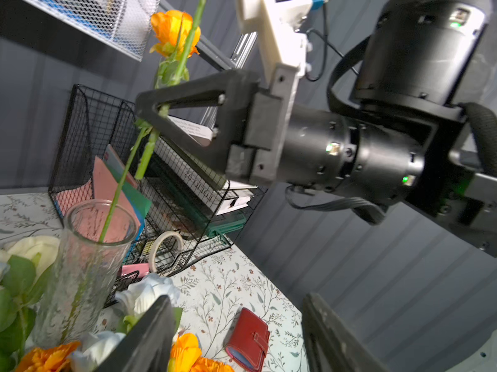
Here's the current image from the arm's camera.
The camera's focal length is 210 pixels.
In the wrist view, the vertical jog that puts the tool tip in line with the orange tulip at [166, 22] is 5.8 inches up.
In the wrist view, the vertical jog that puts the tool tip in line with the red wallet at [247, 347] is 14.1 inches down.
Laterally, the red wallet at [247, 347] lies away from the gripper tips by 0.9 inches right.
The along-axis distance from the fingertips to the red wallet at [247, 347] works out to 6.5 inches.
